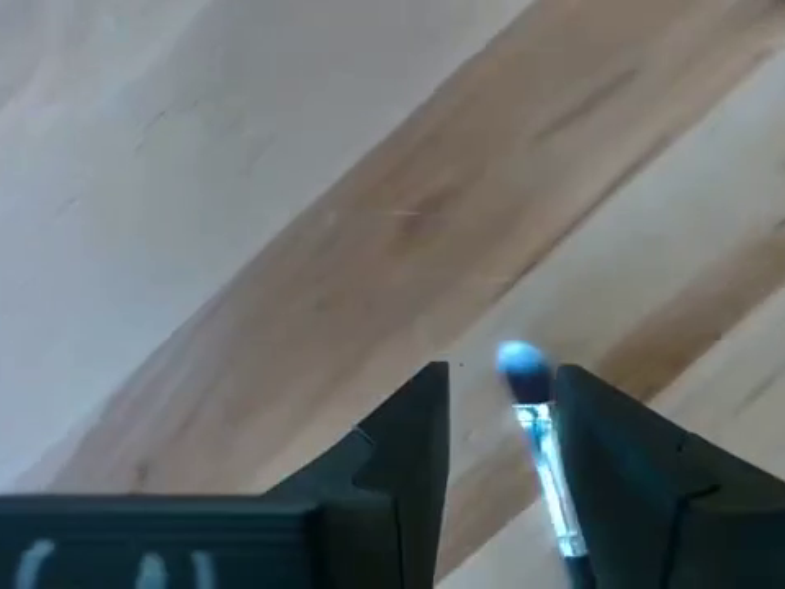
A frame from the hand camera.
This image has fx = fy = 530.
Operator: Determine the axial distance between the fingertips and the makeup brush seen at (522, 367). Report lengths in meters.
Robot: 0.015 meters.
